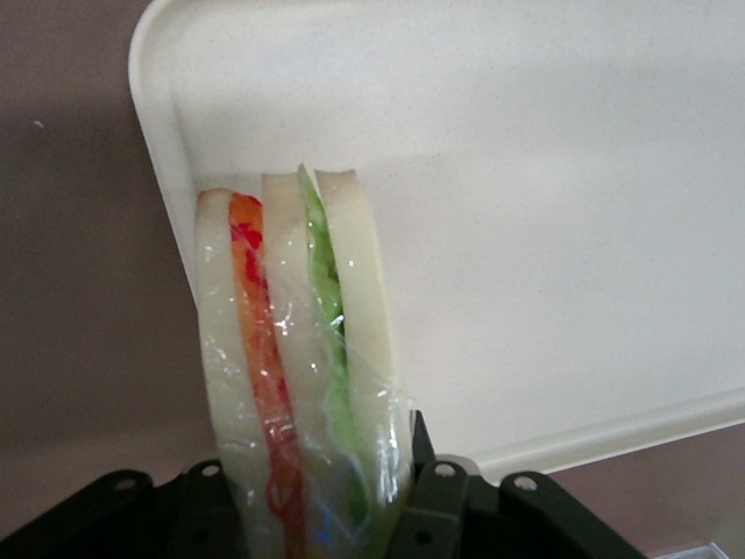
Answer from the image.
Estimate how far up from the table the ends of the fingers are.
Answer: The tips are 65 mm up.
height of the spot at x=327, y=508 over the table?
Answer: Its height is 112 mm.
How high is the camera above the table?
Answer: It's 192 mm up.
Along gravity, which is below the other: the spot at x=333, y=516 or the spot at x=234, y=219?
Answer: The spot at x=234, y=219 is lower.
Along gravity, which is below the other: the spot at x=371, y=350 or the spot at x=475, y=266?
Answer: The spot at x=475, y=266 is lower.
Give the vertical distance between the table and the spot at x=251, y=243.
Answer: It's 63 mm up.
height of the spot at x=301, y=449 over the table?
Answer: It's 102 mm up.
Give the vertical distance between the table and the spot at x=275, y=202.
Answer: It's 53 mm up.
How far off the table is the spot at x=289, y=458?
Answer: It's 102 mm up.
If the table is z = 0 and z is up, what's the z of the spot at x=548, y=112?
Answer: Its height is 0 mm.
